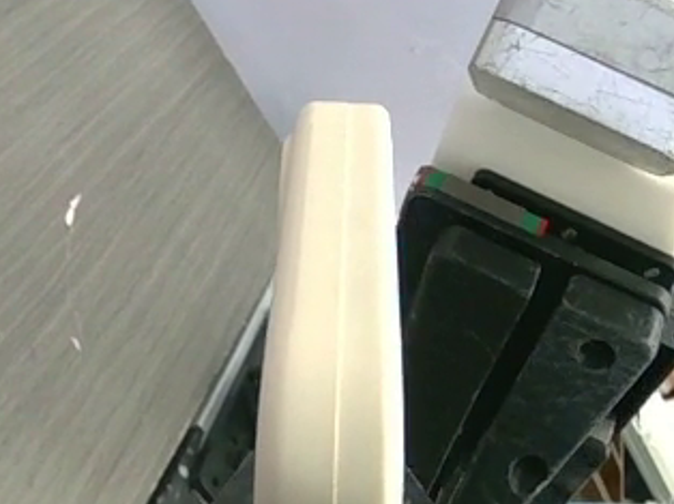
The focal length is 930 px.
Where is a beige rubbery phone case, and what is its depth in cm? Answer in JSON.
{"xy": [329, 408], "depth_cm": 8.5}
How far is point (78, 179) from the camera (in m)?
0.59
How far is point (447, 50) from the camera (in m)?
0.79
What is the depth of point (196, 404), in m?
0.63
